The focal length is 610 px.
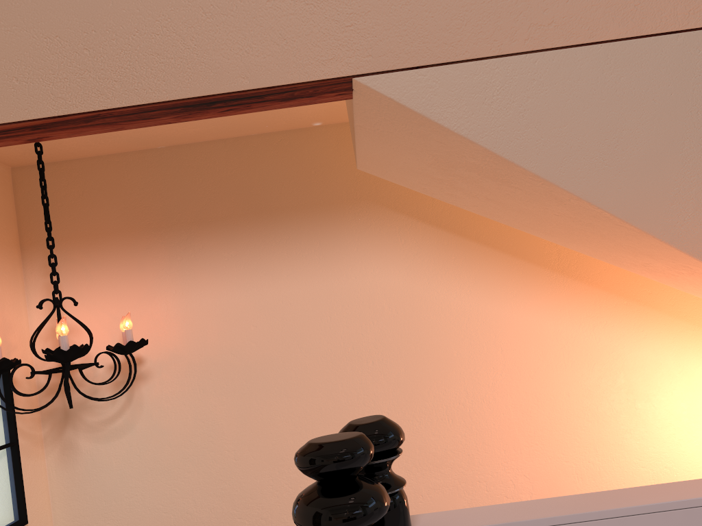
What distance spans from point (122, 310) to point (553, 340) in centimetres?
186

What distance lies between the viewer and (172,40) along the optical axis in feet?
3.97

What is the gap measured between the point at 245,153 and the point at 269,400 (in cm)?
109

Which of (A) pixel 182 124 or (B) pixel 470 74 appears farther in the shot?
(A) pixel 182 124

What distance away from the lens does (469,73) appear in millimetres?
1334

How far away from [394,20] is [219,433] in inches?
75.8

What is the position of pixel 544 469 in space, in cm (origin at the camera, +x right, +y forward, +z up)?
(82, 257, -77)

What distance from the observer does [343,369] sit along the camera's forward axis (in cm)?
260

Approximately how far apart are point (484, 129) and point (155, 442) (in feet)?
6.44

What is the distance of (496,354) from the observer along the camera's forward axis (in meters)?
2.59

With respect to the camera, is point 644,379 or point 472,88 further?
point 644,379

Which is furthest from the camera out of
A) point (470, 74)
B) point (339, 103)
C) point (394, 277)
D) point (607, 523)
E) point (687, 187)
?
point (394, 277)

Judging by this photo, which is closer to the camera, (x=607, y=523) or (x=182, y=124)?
(x=607, y=523)

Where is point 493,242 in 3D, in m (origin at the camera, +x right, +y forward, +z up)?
(0.62, 2.62, 0.20)

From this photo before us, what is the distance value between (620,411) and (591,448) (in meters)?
0.20

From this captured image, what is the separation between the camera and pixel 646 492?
111 centimetres

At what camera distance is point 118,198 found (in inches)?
105

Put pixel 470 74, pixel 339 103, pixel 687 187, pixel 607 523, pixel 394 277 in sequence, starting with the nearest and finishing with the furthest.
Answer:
1. pixel 607 523
2. pixel 470 74
3. pixel 687 187
4. pixel 339 103
5. pixel 394 277

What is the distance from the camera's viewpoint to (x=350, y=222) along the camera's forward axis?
8.68 feet

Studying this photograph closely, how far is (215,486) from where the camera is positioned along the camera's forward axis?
8.55ft

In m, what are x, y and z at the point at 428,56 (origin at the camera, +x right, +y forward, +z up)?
(0.17, 1.30, 0.49)

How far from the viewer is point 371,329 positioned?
261 cm

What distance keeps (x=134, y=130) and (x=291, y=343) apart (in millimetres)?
1088
